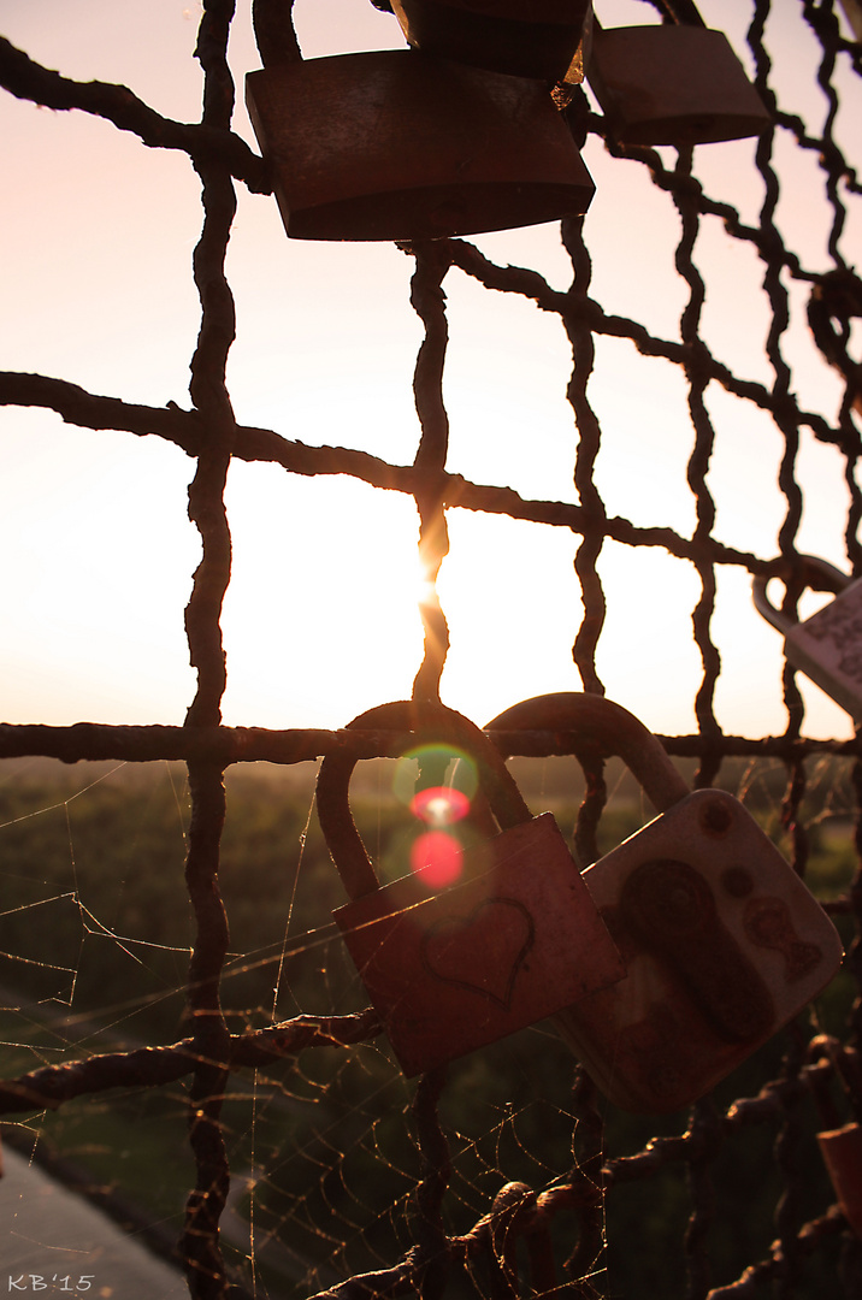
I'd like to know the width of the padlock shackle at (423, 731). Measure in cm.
Approximately 3 cm.
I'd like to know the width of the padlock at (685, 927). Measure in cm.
Approximately 4 cm.
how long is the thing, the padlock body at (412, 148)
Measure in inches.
I'd say 2 in.
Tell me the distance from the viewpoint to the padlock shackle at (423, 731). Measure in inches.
Its depth is about 7 in.
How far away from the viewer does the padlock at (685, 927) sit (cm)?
17 cm.
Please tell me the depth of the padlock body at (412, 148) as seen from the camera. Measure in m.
I'd estimate 0.16 m.
